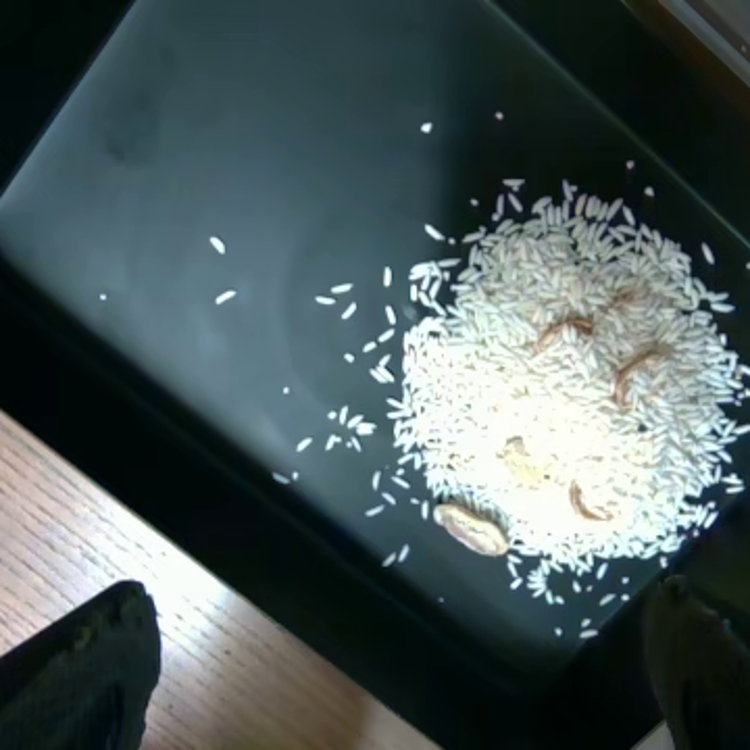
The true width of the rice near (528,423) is 4.1 inches.
